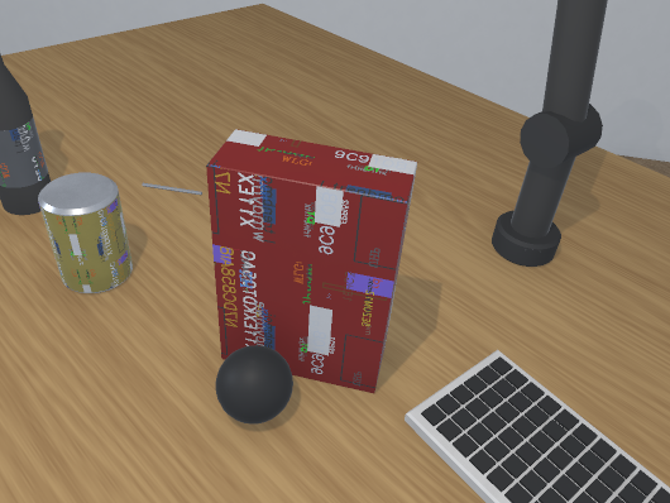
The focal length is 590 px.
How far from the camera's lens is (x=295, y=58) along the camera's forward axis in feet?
3.893

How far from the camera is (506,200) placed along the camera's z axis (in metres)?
0.835

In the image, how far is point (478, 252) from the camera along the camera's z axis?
73.8 cm

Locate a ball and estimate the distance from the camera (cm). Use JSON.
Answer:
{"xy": [254, 384], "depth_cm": 48.7}

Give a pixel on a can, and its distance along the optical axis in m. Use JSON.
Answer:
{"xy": [86, 231], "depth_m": 0.585}

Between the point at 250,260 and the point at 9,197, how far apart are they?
0.401 m

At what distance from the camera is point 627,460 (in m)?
0.501

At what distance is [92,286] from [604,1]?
58.8 centimetres

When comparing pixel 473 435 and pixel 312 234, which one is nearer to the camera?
pixel 312 234

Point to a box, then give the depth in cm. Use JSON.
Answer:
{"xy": [307, 252], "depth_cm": 47.1}

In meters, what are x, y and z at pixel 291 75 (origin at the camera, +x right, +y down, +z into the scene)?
(-0.082, -0.335, 1.122)

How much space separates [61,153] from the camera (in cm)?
85.1

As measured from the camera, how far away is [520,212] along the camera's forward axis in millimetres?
703

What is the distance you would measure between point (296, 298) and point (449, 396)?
0.558 feet

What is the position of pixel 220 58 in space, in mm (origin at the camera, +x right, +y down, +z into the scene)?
(-223, -378, 1159)

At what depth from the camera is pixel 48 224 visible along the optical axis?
1.920ft

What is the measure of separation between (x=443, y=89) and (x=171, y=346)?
2.509 ft

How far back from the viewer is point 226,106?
39.40 inches
